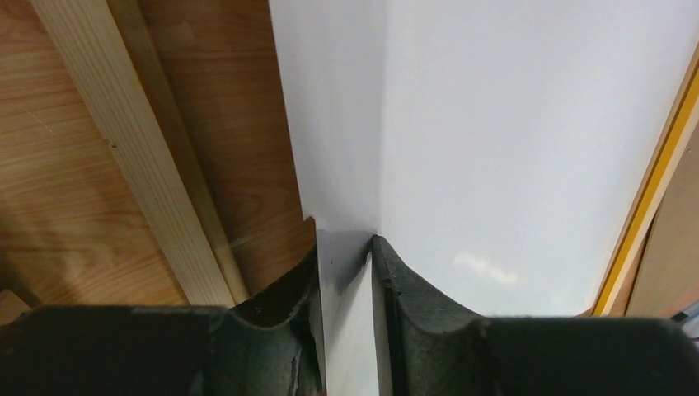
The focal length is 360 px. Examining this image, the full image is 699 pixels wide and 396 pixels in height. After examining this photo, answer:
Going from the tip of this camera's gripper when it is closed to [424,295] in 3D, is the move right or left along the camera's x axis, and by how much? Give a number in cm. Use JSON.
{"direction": "right", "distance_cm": 1.8}

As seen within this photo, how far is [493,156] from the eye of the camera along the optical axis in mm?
185

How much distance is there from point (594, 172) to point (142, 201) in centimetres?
26.0

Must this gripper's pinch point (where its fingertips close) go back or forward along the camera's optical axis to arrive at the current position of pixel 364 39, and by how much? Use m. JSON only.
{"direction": "back", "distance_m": 0.022}

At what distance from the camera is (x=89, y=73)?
3.49 inches

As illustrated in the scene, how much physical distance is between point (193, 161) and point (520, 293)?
25.0 cm

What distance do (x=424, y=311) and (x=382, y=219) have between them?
0.094m

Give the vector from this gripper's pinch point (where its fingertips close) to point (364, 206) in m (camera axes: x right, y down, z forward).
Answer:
(0.005, -0.015, 0.010)

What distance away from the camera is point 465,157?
0.577 ft

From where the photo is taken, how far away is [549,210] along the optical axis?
0.234 meters

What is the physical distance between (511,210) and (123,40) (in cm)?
20.4

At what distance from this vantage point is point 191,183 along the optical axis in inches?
5.06

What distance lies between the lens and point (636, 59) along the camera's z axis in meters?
0.201

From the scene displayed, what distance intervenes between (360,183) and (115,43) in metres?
0.095

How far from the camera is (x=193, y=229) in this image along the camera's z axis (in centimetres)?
12.3

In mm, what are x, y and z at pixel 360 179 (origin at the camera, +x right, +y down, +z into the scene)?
(2, -9, 152)

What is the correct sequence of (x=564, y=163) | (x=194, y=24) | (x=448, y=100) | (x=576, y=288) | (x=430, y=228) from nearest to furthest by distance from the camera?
(x=194, y=24) < (x=448, y=100) < (x=430, y=228) < (x=564, y=163) < (x=576, y=288)

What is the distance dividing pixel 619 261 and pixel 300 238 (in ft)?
1.007

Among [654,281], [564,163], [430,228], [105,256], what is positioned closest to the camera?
[105,256]

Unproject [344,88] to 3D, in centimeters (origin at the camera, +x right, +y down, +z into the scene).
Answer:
(-0.4, -4.2, 13.2)

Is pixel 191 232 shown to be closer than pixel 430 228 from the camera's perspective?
Yes

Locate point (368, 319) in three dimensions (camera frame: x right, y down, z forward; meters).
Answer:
(0.006, 0.064, 0.193)

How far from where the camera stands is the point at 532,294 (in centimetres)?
28.3

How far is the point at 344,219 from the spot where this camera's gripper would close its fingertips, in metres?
0.013

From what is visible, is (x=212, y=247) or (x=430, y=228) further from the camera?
(x=430, y=228)

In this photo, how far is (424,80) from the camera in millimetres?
145
